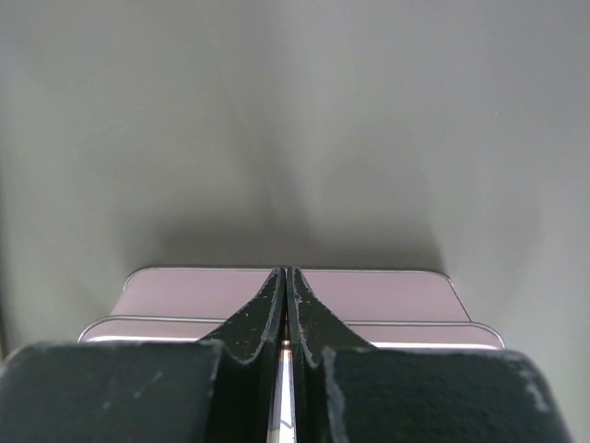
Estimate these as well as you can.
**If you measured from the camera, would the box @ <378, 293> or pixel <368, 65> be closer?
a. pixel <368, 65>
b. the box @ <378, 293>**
a

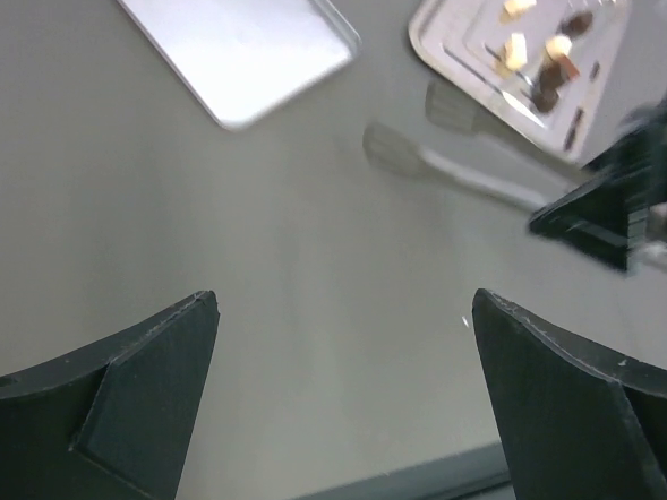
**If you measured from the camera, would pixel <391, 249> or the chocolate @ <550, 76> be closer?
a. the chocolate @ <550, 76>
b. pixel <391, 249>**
b

